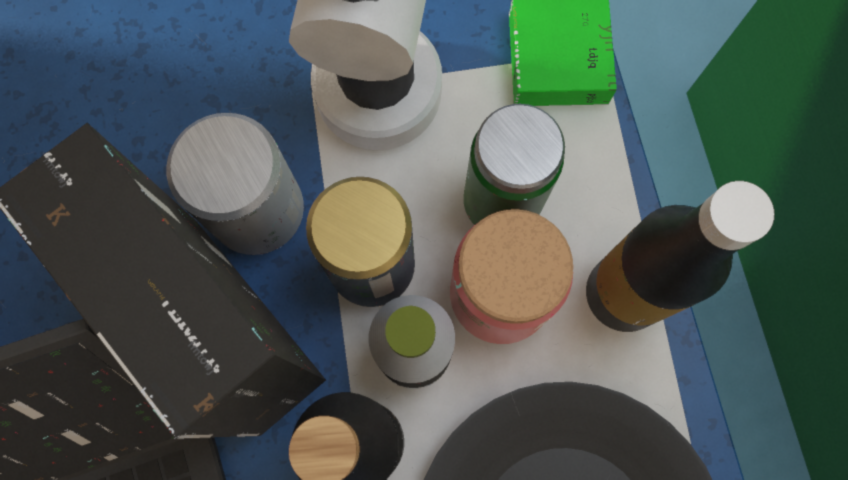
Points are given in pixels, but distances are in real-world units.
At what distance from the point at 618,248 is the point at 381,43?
0.647 feet

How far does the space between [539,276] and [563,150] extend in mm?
80

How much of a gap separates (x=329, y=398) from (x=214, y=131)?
0.195 metres

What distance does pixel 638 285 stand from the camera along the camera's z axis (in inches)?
18.71

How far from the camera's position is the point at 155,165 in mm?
630

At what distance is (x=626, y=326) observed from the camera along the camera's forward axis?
57.2 cm

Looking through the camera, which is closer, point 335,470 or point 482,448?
point 335,470

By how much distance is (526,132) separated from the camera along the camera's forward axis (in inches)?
19.68

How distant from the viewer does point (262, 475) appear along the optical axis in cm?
57.5

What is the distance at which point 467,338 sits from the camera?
0.597m

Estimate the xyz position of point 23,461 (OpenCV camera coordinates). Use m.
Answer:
(-0.259, 0.143, 0.514)

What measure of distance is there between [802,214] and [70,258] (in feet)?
3.286

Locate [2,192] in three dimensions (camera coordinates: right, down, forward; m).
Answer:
(-0.218, -0.025, 0.411)

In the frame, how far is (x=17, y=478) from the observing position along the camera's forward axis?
0.533 m

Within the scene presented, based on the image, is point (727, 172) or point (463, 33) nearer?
point (463, 33)

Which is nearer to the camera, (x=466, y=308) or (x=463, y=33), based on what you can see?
(x=466, y=308)

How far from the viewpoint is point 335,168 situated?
2.063ft
